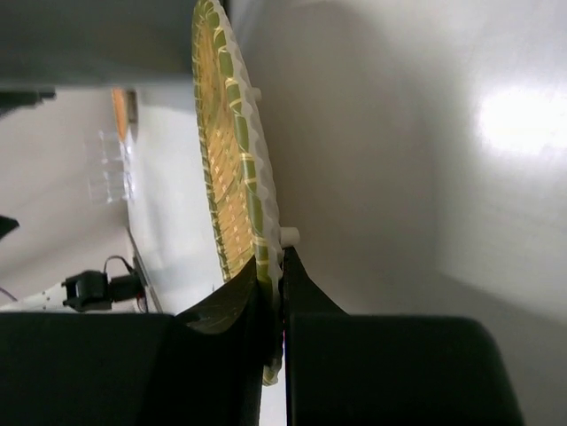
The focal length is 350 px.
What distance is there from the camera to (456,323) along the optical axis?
3.5 cm

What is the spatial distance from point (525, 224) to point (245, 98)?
0.087 metres

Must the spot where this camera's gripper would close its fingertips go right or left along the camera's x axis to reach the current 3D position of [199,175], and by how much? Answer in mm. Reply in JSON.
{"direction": "left", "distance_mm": 77}

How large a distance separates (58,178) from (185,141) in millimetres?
789

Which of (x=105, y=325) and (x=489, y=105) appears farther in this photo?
(x=489, y=105)

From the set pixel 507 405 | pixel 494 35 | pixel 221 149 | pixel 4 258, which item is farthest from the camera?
pixel 4 258

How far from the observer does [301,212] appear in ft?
0.563

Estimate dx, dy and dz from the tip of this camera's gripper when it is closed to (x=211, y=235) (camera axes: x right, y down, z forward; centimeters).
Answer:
(-6.5, 0.3, 15.9)

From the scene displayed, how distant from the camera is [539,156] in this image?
0.079 meters

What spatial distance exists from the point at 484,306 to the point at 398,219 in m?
0.037

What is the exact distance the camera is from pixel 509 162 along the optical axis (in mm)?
85

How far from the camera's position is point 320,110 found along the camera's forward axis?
0.486 ft

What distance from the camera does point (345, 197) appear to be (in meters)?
0.142

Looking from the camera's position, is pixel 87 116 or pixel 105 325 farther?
pixel 87 116

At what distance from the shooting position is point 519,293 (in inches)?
3.41

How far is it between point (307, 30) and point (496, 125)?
95 mm

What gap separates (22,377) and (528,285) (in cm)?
9.9

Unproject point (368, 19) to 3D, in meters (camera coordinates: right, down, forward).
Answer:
(0.027, -0.065, 0.118)

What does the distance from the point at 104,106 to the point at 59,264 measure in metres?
0.471

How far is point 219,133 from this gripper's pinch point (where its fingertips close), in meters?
0.096

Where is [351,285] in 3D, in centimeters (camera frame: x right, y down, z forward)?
(2.5, 3.1, 14.5)

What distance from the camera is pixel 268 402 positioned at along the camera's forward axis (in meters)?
0.103

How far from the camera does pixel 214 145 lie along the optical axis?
220mm

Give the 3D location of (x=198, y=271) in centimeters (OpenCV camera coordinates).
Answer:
(-9.8, 6.3, 36.3)

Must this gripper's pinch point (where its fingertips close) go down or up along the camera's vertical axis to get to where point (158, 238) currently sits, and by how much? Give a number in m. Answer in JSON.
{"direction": "down", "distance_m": 0.027}

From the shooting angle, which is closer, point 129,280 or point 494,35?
point 494,35

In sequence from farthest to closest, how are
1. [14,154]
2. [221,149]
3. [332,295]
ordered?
[14,154] → [221,149] → [332,295]
